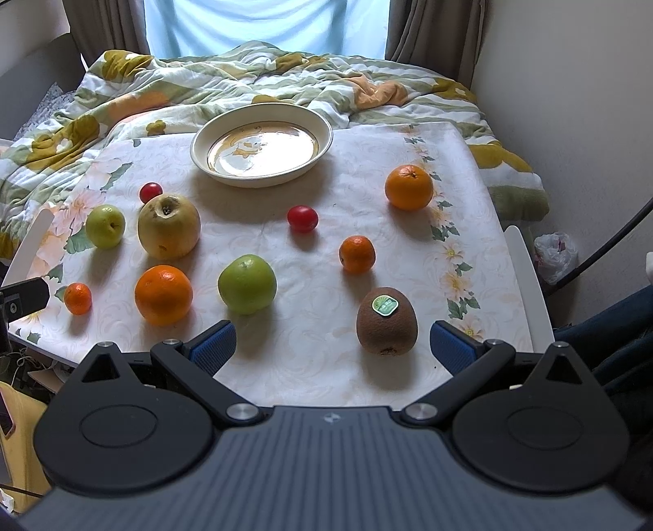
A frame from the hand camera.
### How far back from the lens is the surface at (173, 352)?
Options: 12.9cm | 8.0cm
8.0cm

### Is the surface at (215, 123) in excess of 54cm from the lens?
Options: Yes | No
No

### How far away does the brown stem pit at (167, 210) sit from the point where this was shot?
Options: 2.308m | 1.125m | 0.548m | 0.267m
0.267m

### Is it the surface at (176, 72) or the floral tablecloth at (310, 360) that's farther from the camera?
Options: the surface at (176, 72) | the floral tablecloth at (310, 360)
the surface at (176, 72)

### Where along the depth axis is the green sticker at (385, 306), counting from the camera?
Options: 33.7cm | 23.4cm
23.4cm

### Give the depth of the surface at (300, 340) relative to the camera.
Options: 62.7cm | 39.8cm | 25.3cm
25.3cm

